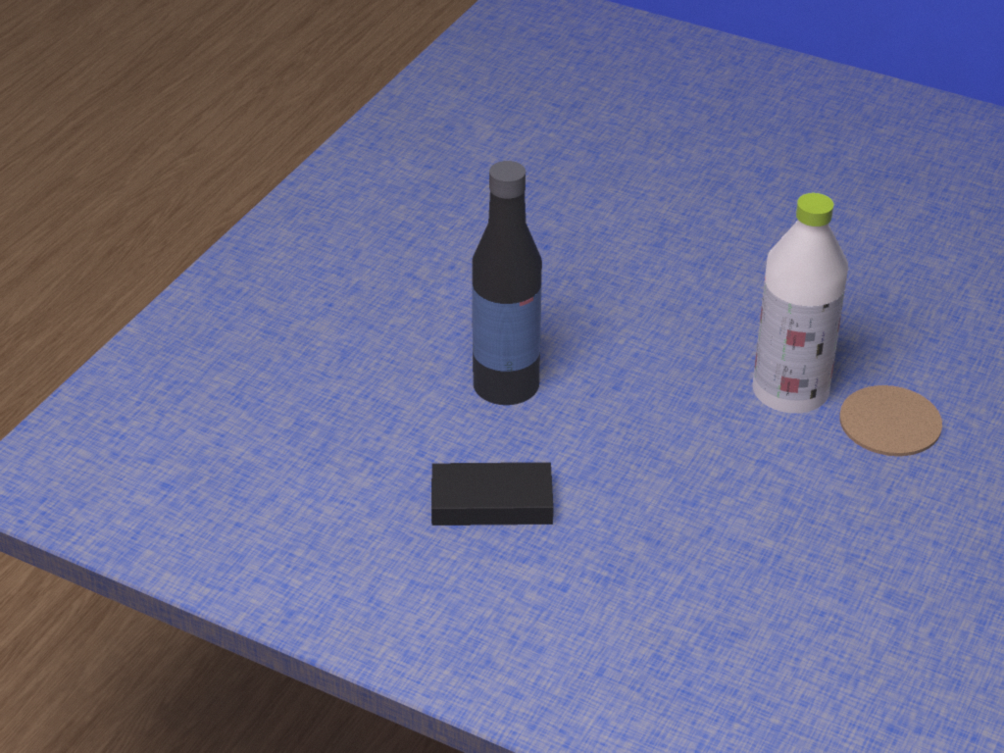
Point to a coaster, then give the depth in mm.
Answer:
(890,421), 1696 mm

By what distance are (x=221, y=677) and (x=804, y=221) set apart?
101.3 cm

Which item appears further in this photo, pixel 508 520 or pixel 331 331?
pixel 331 331

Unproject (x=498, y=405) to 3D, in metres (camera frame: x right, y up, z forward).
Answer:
(-0.003, -0.026, 1.717)

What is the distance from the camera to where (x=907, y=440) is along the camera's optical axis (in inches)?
66.03

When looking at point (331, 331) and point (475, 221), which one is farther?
point (475, 221)

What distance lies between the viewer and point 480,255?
1631 mm

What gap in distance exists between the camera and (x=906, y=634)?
1513 millimetres

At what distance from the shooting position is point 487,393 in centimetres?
171.4

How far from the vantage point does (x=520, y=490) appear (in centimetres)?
160.4

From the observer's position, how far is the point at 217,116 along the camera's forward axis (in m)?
3.186

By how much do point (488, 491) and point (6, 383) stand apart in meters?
1.269

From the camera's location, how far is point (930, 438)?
5.509 feet

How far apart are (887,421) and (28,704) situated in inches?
43.21

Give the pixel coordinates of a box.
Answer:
[491, 493]

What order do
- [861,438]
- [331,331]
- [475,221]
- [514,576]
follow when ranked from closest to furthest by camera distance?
[514,576] < [861,438] < [331,331] < [475,221]

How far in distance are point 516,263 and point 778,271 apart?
22.2 centimetres

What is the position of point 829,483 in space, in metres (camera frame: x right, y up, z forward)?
(0.279, -0.091, 1.642)

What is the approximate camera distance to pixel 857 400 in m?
1.717
